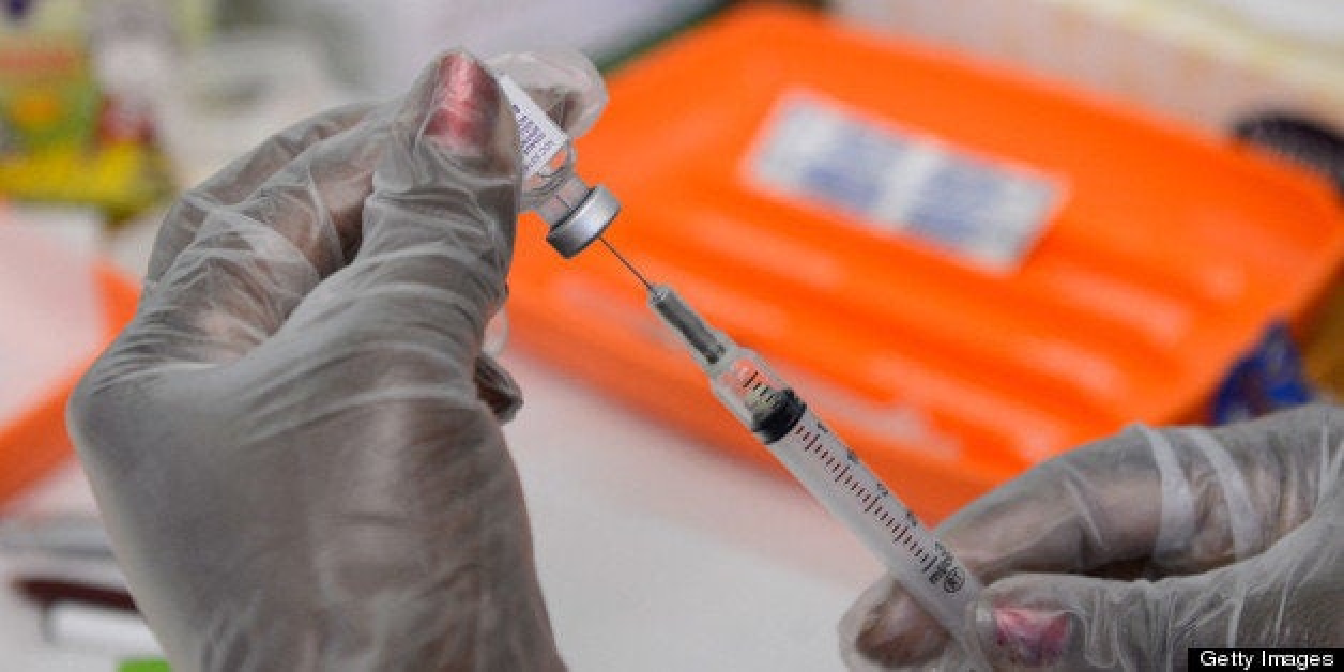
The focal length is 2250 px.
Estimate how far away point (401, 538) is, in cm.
38.4
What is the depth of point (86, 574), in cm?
54.8
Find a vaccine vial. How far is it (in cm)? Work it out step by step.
Position in the image: (557, 178)
Endpoints: (506, 75), (587, 247)
Apparent size = sqrt((587 - 506)**2 + (247 - 75)**2) = 190 px
True size ~ 3.6 cm
Depth = focal length * true size / apparent size = 2250 * 3.6 / 190 = 42.6 cm
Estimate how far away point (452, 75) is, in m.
0.408
